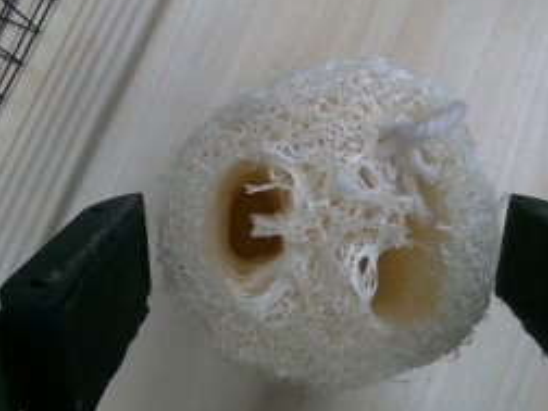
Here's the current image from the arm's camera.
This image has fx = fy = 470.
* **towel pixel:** not in view
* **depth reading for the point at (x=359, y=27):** 17 cm
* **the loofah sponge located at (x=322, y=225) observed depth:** 8 cm
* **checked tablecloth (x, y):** not in this picture
